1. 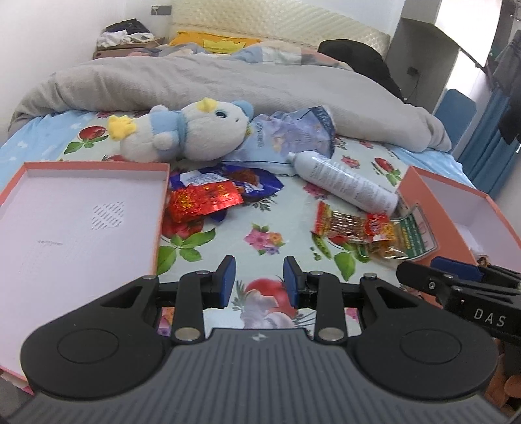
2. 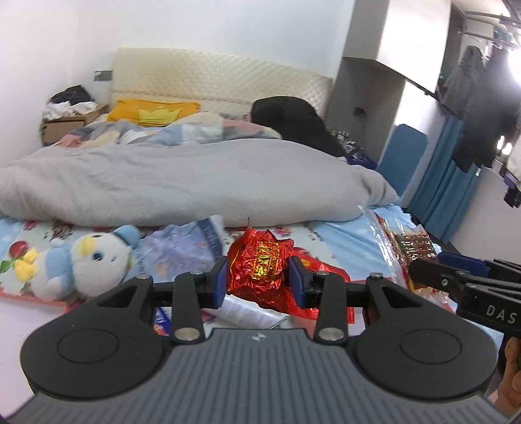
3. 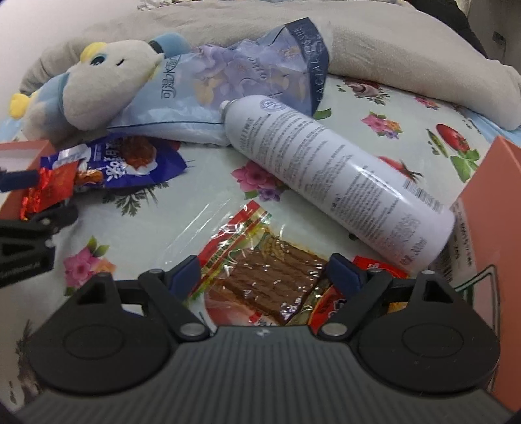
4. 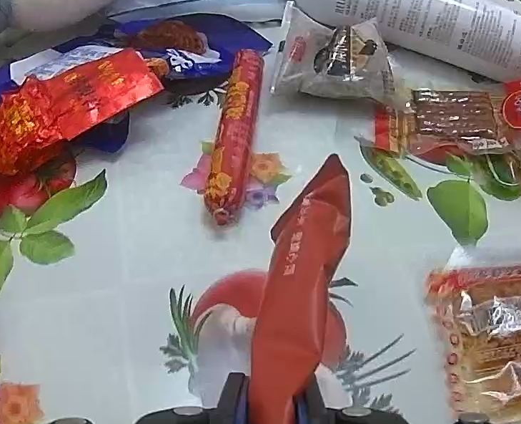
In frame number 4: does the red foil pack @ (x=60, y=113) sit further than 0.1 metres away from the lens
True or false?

True

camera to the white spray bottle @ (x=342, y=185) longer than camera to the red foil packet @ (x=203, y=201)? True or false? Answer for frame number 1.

True

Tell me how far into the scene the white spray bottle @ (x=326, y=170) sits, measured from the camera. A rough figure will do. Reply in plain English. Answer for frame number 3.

Approximately 0.16 metres.

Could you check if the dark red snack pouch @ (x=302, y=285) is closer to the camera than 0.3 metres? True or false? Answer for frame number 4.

True

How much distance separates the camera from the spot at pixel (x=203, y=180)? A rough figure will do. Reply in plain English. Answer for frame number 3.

Around 0.21 metres.

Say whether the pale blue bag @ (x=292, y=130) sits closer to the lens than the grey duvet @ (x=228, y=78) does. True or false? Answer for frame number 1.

True

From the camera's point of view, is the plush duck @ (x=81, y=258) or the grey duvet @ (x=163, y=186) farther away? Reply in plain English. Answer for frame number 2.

Farther: the grey duvet

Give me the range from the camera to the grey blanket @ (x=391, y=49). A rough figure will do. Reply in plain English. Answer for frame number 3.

0.32 metres.

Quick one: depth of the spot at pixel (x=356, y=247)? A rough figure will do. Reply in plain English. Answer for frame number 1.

Its depth is about 0.37 metres.

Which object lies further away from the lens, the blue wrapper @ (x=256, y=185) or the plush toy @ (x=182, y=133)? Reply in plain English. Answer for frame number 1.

The blue wrapper lies farther out.

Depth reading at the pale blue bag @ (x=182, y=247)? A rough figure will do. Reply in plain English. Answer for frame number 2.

Approximately 0.46 metres.

